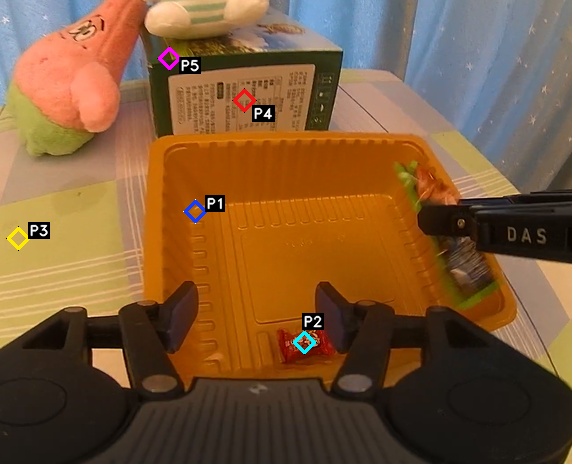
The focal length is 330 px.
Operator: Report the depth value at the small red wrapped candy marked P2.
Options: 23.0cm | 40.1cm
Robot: 23.0cm
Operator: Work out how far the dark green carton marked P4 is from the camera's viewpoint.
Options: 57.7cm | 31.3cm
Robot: 31.3cm
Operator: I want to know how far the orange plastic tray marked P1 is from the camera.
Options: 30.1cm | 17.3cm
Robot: 30.1cm
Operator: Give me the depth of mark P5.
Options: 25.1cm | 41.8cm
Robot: 25.1cm
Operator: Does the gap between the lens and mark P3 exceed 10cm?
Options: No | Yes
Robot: Yes
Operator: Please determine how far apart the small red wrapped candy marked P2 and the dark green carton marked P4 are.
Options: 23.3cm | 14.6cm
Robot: 23.3cm
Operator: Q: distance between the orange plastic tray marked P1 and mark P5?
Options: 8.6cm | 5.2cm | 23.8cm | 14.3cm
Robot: 14.3cm
